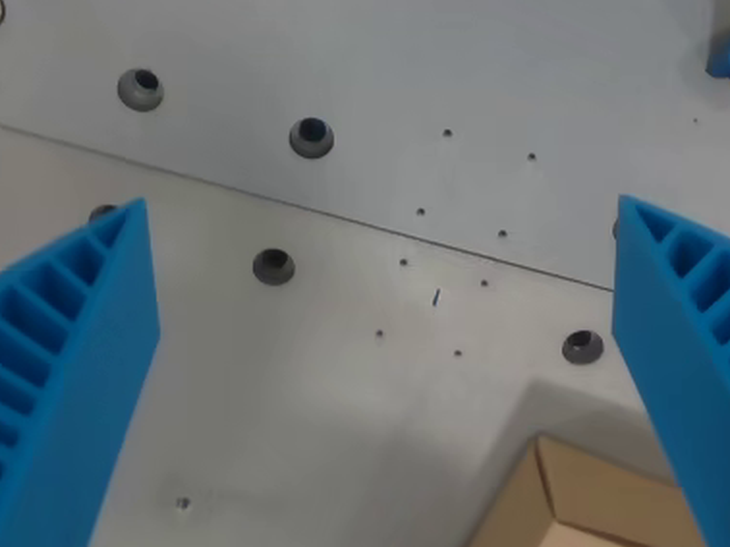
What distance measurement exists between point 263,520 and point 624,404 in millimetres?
176

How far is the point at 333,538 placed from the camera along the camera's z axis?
56.1cm

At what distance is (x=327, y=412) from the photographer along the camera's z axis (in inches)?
20.86

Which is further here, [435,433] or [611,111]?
[435,433]

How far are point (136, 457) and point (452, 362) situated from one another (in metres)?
0.151

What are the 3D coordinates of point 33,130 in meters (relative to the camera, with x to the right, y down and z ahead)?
(-0.132, -0.057, 0.470)

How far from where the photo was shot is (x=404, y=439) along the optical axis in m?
0.536

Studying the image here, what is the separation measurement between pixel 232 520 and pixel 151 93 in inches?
8.27

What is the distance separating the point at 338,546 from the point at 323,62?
9.32 inches

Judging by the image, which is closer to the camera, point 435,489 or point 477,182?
point 477,182

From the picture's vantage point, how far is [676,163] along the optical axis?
476 mm

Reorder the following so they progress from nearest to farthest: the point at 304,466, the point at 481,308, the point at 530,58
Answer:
the point at 530,58 < the point at 481,308 < the point at 304,466

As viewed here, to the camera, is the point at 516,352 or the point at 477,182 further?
the point at 516,352

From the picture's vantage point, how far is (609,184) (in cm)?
48.0

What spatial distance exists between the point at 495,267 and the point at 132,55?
6.80 inches

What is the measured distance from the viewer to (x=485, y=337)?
51.3cm

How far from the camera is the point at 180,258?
0.495 m

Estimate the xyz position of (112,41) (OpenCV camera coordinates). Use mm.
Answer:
(-98, -90, 454)

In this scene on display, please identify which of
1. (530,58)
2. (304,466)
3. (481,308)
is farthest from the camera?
(304,466)

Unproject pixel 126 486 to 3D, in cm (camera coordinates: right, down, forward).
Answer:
(-11.0, 9.8, 54.7)

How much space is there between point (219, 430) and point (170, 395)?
0.028m

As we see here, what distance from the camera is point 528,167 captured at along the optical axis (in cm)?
47.7

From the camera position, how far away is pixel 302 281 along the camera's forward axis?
0.500m
